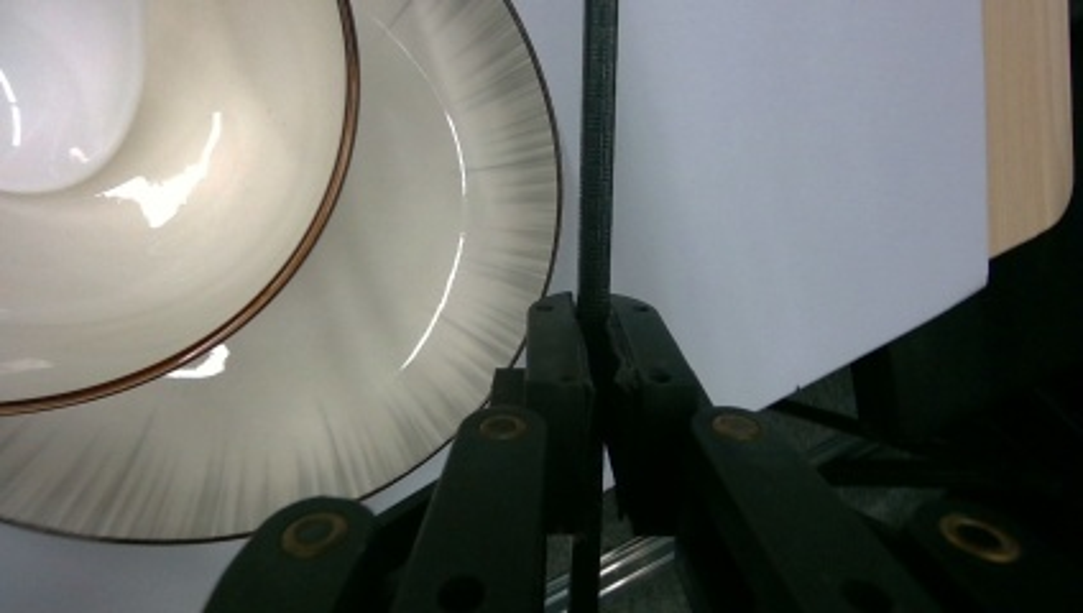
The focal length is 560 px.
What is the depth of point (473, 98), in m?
0.16
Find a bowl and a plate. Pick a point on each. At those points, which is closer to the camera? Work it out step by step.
Bowl: at (157, 243), depth ≈ 14.0 cm
Plate: at (312, 407), depth ≈ 16.9 cm
Depths: 14.0 < 16.9
Closer: bowl
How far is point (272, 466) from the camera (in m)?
0.16
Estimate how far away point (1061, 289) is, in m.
0.67
